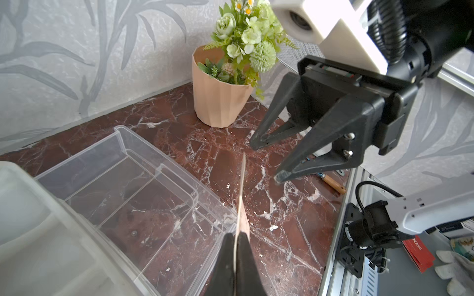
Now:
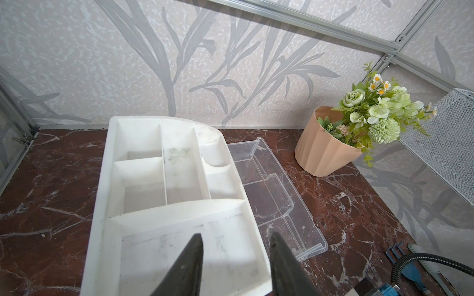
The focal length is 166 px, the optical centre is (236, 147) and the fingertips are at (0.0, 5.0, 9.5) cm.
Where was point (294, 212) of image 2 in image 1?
[201, 196]
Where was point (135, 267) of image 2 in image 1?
out of view
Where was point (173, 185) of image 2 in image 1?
out of view
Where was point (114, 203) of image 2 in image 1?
out of view
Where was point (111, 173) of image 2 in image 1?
out of view
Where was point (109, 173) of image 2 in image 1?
out of view
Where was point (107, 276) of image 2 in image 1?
out of view
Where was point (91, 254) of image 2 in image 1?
out of view
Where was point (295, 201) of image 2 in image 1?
[196, 187]
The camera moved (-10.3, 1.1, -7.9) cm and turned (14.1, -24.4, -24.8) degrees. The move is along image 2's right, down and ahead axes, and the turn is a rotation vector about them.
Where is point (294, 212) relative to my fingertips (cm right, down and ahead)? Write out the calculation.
In image 1: (201, 196)
Lens distortion: small
Without the rotation = (201, 196) rotated by (-14.1, 24.4, 24.8) degrees = (243, 236)
Parallax in x = 243 - 294 = -51 px
Pixels from centre = 243 - 236 = 7 px
Depth = (focal length × move right - pixels from centre × move ahead) / parallax = (166 × (-10.3) - 7 × (-7.9)) / (-51) = (-1709.8 - (-55.3)) / (-51) = -1654.5 / (-51) = 32.4 cm
Right of the camera ≈ 11.3 cm
Down from the camera ≈ 12.0 cm
Offset = (right, down, depth) - fingertips = (11.3, 12.0, 32.4) - (0.0, 5.0, 9.5) = (11.3, 7.0, 22.9) cm
Between the fingers? no
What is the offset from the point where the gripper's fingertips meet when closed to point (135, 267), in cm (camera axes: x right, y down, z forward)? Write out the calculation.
In image 1: out of view, so can't triangulate
Depth by eye ≈ 18.1 cm
Right of the camera ≈ -10.9 cm
Down from the camera ≈ 12.3 cm
Offset = (right, down, depth) - fingertips = (-10.9, 12.3, 18.1) - (0.0, 5.0, 9.5) = (-10.9, 7.3, 8.6) cm
Between the fingers? no
